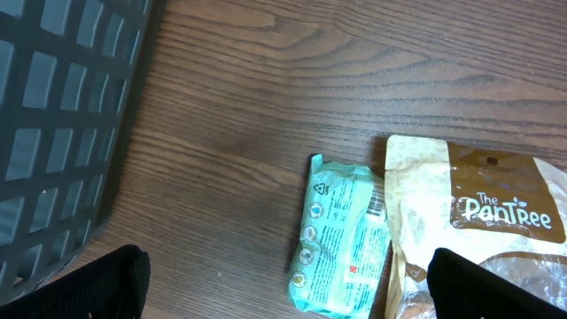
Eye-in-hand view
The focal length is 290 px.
1. How much farther forward along the gripper's pointing direction is the barcode than the fingertips?
Options: 0.079 m | 0.054 m | 0.115 m
0.115 m
2. Find the left/right offset of the barcode relative to the tips of the gripper.
Options: right: 0.072 m | left: 0.072 m
right: 0.072 m
3. How far does the tan Pantree snack bag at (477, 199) sit to either side of the jaws?
Options: left: 0.131 m | right: 0.131 m
right: 0.131 m
4. How long is a straight line from the fingertips to the teal packet?
Options: 0.089 m | 0.145 m | 0.054 m
0.145 m
5. I need the approach-axis distance from the fingertips to the tan Pantree snack bag.
Options: 0.318 m | 0.091 m | 0.594 m | 0.170 m
0.091 m
